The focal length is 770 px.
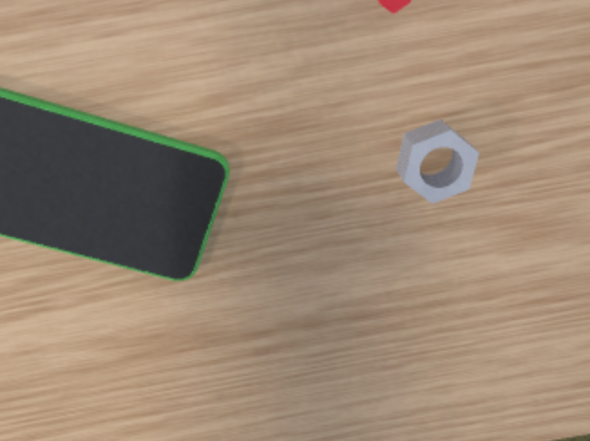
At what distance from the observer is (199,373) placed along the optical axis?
0.416m

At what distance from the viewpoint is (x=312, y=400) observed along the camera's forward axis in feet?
1.417

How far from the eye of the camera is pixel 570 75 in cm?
36.7

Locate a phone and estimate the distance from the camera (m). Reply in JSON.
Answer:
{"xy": [57, 176], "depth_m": 0.352}

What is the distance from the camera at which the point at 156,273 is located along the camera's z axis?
37.9 centimetres

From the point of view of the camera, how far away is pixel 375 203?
38.4cm

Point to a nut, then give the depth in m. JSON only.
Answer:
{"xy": [449, 174], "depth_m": 0.373}

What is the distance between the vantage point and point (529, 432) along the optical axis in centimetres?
45.8

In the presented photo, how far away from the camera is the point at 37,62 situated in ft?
1.105
